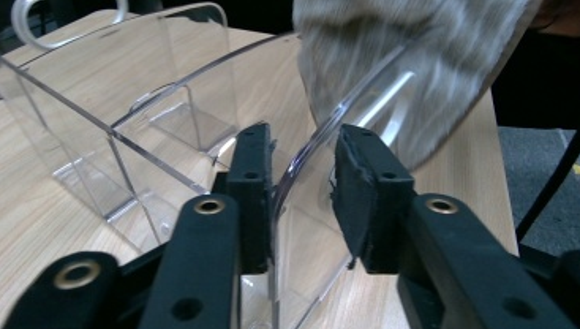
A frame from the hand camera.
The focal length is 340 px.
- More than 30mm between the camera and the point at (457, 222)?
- yes
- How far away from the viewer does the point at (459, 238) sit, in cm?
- 6.1cm
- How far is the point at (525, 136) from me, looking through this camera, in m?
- 1.529m
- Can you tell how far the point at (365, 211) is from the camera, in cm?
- 8.0cm
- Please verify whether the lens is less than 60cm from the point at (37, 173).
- yes
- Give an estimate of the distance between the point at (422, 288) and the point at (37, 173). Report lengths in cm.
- 31.9cm
